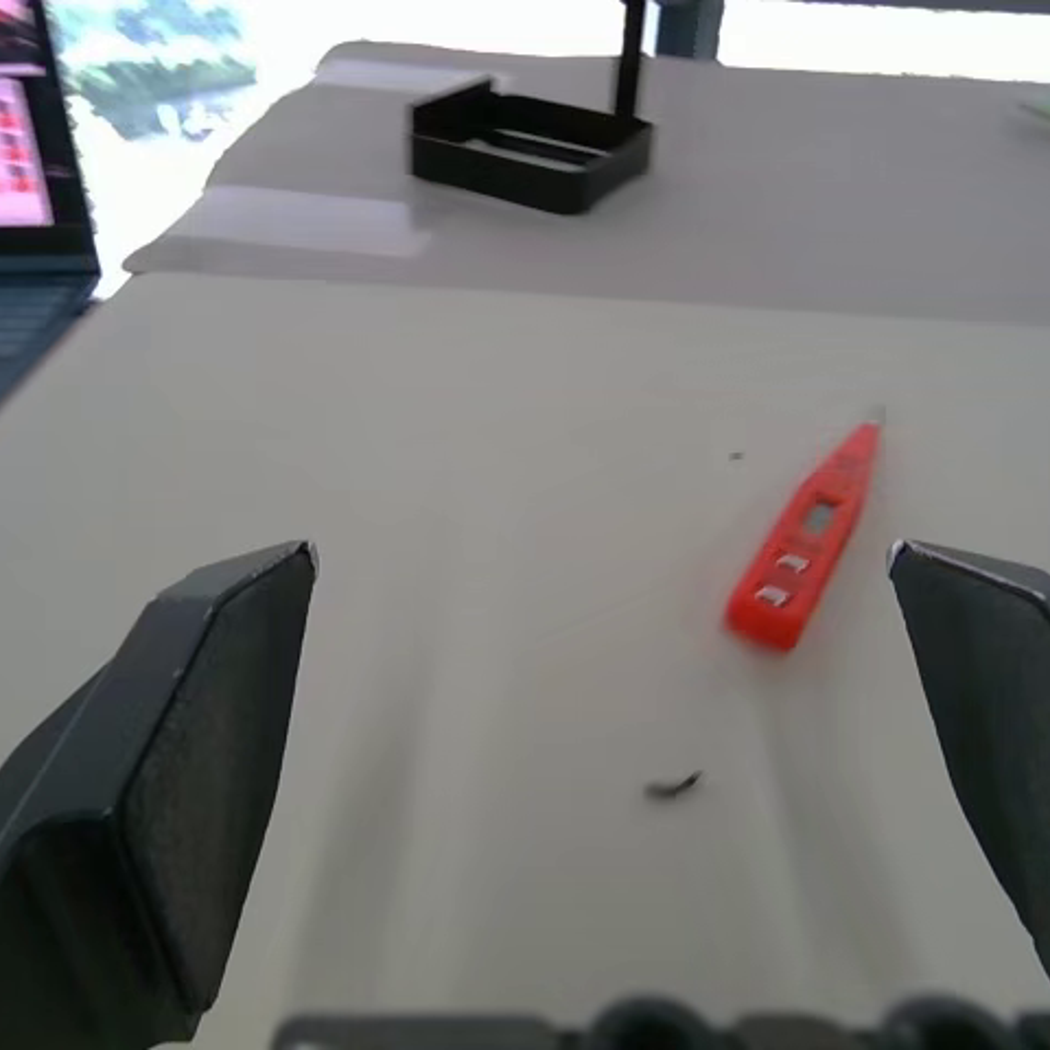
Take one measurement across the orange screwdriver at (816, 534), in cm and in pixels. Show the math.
Actual span ≈ 1.6 cm
Edge pixels: (781, 514), (843, 550)
Span in pixels = √((843 - 781)² + (550 - 514)²) = 72 px
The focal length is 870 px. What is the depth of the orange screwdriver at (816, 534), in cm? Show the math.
Distance = focal length × actual span / span in pixels = 870 × 1.6 / 72 = 19.3 cm
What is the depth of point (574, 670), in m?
0.174
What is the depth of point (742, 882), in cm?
14.3
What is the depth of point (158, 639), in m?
0.072
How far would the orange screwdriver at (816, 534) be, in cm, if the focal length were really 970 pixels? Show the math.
Distance = focal length × actual span / span in pixels = 970 × 1.6 / 72 = 21.6 cm
